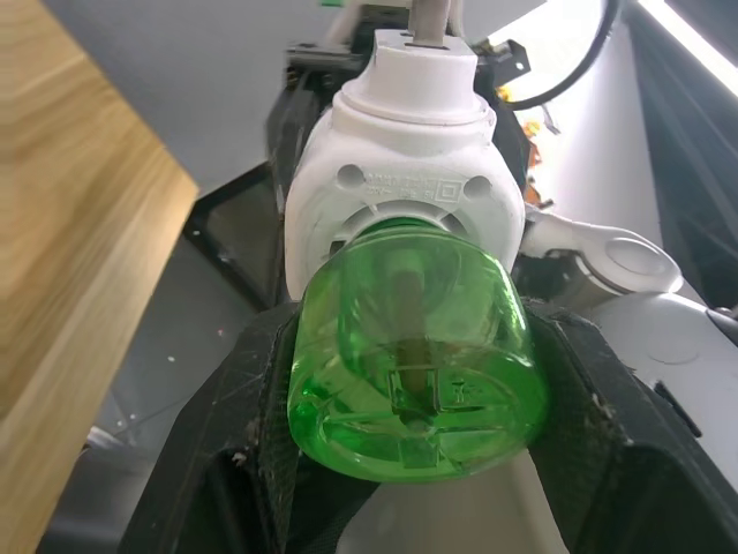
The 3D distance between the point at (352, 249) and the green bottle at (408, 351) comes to 2.5 cm.
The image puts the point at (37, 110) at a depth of 37.7 cm.
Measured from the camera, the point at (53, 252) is 32.6 cm away.
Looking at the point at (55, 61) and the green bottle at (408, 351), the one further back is the point at (55, 61).
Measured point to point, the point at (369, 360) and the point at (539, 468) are 3.9 cm apart.
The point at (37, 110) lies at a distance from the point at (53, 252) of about 14.1 cm.
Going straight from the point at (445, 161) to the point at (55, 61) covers 48.3 cm.
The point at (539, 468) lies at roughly 7.9 cm from the camera.
